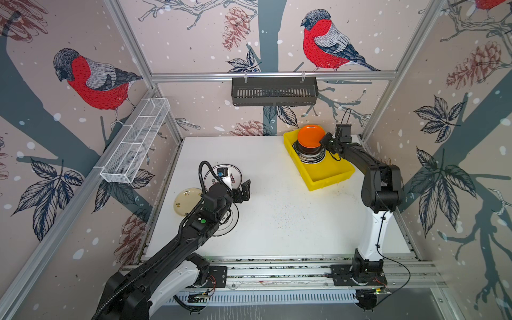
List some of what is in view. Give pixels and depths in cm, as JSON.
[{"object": "horizontal aluminium bar", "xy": [393, 76], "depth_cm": 95.9}, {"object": "white wire mesh basket", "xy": [127, 156], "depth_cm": 74.3}, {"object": "black hanging basket", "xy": [247, 91], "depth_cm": 97.2}]
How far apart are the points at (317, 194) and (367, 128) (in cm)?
58.5
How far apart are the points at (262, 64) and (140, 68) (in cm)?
57.5
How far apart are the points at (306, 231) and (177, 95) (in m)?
0.97
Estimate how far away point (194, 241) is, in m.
0.54
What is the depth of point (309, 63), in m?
0.95
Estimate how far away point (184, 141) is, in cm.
125.2
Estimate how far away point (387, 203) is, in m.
0.57
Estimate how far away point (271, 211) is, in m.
0.93
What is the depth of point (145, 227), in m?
0.93
